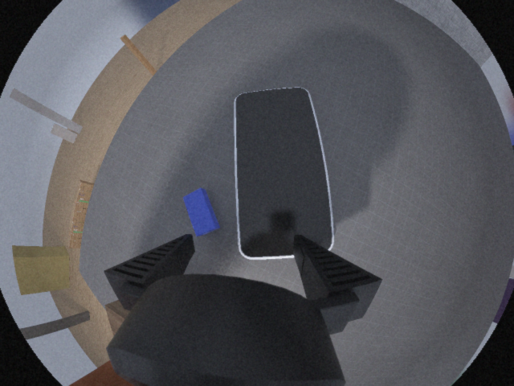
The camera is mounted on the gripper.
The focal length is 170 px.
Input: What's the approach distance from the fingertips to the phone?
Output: 24 mm
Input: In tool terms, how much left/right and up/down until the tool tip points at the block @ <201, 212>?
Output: 33 mm left and 16 mm up
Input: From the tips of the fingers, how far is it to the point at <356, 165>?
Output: 111 mm
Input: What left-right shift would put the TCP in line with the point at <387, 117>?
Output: 143 mm right
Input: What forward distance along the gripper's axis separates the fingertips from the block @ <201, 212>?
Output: 19 mm
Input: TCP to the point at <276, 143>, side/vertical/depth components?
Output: 25 mm right, 68 mm up and 33 mm forward
